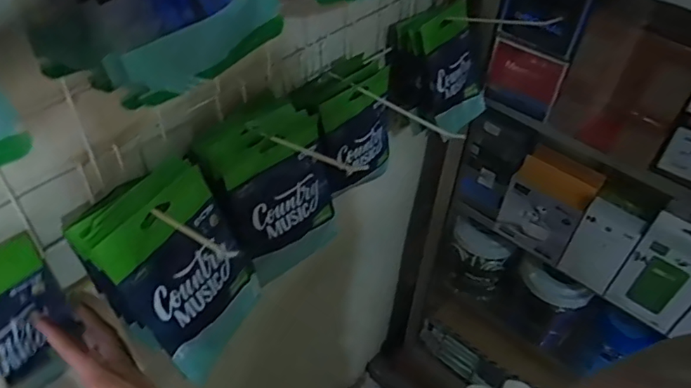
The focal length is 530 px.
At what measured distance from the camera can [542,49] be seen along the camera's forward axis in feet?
2.243

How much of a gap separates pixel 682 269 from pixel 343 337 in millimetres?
586

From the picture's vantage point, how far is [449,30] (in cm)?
66.2

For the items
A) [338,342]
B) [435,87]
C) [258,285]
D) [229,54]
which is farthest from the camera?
[338,342]

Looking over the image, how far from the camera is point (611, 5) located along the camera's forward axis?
1.985ft

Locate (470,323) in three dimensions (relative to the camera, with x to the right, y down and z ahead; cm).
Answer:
(25.6, 26.7, 111.9)

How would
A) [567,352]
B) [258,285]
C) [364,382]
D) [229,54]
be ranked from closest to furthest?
[229,54], [258,285], [567,352], [364,382]

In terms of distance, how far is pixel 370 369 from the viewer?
144.8 cm

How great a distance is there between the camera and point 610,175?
0.783 meters

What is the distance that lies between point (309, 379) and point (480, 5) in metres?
0.755

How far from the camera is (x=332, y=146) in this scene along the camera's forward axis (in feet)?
1.774

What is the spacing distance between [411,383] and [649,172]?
2.742ft

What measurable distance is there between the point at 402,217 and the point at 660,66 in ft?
1.403

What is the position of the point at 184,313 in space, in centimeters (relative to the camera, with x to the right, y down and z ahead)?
(-12.5, 9.3, 41.1)

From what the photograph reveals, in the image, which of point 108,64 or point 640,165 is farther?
point 640,165

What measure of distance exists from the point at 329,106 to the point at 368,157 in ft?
0.296

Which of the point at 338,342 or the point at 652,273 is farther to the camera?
the point at 338,342

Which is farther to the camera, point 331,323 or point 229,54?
point 331,323

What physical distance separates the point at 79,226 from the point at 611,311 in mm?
763

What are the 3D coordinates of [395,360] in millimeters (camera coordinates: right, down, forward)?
(122, 410, 1330)

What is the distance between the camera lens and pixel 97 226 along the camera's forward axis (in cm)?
37.2

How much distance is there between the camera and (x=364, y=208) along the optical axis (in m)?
0.872

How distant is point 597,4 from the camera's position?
61.3cm
